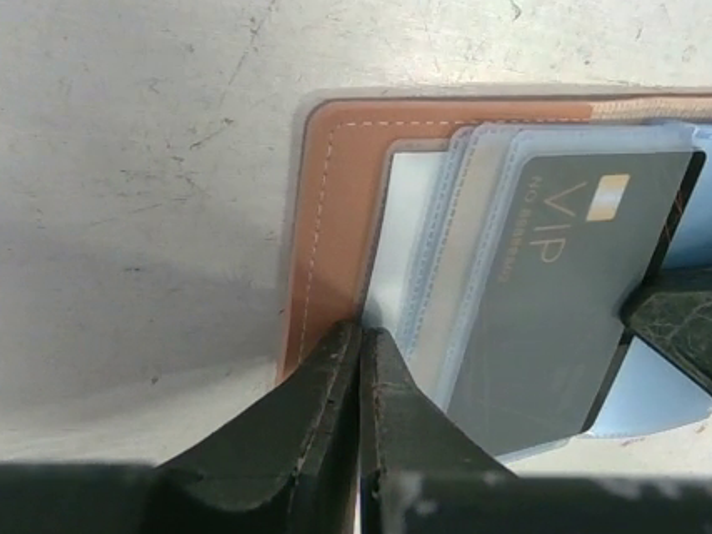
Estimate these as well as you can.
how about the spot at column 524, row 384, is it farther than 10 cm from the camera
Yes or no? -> yes
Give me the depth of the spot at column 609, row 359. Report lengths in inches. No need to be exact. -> 8 in
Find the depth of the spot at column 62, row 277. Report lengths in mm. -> 119 mm
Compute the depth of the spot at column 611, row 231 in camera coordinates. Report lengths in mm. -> 164 mm
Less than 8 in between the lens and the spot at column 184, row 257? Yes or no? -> yes
